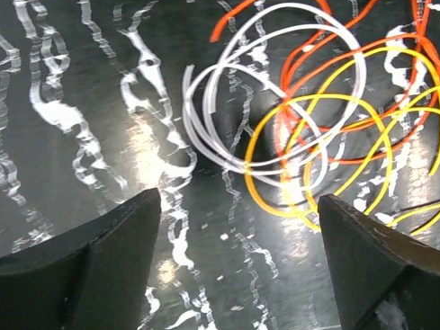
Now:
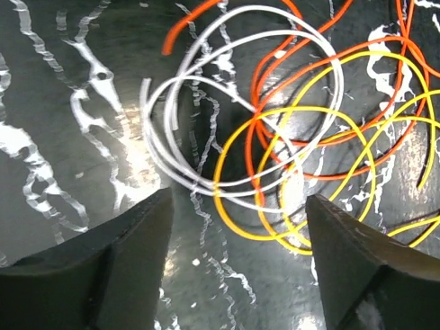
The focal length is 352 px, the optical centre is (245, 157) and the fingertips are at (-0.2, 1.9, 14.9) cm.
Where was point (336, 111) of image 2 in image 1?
[357, 99]
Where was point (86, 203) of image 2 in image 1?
[128, 178]
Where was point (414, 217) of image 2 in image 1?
[425, 201]
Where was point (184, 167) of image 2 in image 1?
[218, 147]
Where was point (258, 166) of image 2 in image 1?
[285, 147]
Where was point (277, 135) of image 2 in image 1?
[303, 120]
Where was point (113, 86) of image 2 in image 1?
[159, 72]
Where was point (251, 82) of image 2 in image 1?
[282, 72]
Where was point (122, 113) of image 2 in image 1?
[166, 96]
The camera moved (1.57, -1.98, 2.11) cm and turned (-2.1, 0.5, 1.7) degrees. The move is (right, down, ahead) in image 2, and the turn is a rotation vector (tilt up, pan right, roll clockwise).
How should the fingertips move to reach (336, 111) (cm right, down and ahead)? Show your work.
In image 1: (357, 99)
Lens distortion: small
Corrected for the turn = (357, 99) rotated by (2.1, -0.5, -1.7) degrees = (352, 83)
Shift in y = 83 − 111 = -28 px
Pixels from centre = 83 − 157 = -74 px
Depth = (focal length × move down − pixels from centre × move ahead) ÷ shift = (352 × (-1.98) − (-74) × 2.11) ÷ (-28) = (-696.96 − (-156.14)) ÷ (-28) = -540.82 ÷ (-28) = 19.3 cm
Right of the camera = (x − centre x) × depth ÷ focal length = (336 − 245) × 19.3 ÷ 352 = 5.0 cm
Down from the camera = (y − centre y) × depth ÷ focal length = (111 − 157) × 19.3 ÷ 352 = -2.5 cm
From the fingertips = (right, down, depth) − fingertips = (5.0, -2.5, 19.3) − (-0.2, 1.9, 14.9) = (5.2, -4.4, 4.4) cm
If I closed now, would that point be between the fingertips? no
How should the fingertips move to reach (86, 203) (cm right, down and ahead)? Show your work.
In image 1: (128, 178)
Lens distortion: small
Corrected for the turn = (128, 178) rotated by (2.1, -0.5, -1.7) degrees = (125, 169)
Shift in x = 125 − 86 = 39 px
Pixels from centre = 125 − 245 = -120 px
Depth = (focal length × move right − pixels from centre × move ahead) ÷ shift = (352 × 1.57 − (-120) × 2.11) ÷ 39 = (552.64 − (-253.2)) ÷ 39 = 805.84 ÷ 39 = 20.7 cm
Right of the camera = (x − centre x) × depth ÷ focal length = (86 − 245) × 20.7 ÷ 352 = -9.4 cm
Down from the camera = (y − centre y) × depth ÷ focal length = (203 − 157) × 20.7 ÷ 352 = 2.7 cm
From the fingertips = (right, down, depth) − fingertips = (-9.4, 2.7, 20.7) − (-0.2, 1.9, 14.9) = (-9.2, 0.8, 5.8) cm
If I closed now, would that point be between the fingertips? no
